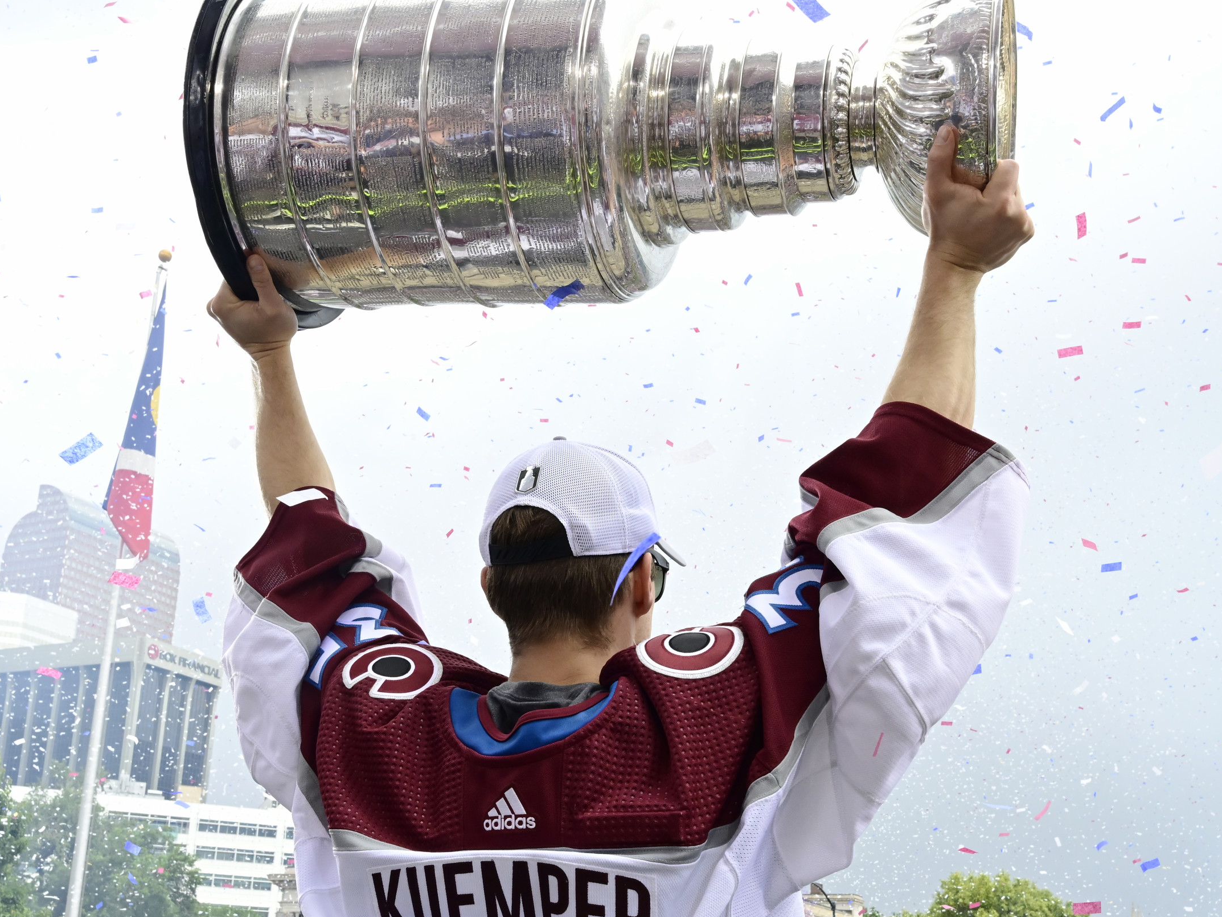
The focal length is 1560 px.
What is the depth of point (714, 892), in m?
1.543
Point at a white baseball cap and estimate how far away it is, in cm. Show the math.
Pixel: (578, 508)
Endpoints: (491, 490), (657, 521)
Apparent size = √((657 - 491)² + (521 - 490)²) = 169 px
Real size ≈ 17.8 cm
Depth = focal length · real size / apparent size = 1560 · 17.8 / 169 = 164.3 cm
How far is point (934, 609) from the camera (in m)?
1.527
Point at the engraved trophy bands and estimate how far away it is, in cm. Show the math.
Pixel: (542, 134)
Endpoints: (192, 155), (1015, 107)
Apparent size = √((1015 - 192)² + (155 - 107)²) = 824 px
Real size ≈ 87.7 cm
Depth = focal length · real size / apparent size = 1560 · 87.7 / 824 = 166.0 cm
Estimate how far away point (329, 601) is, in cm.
168.5
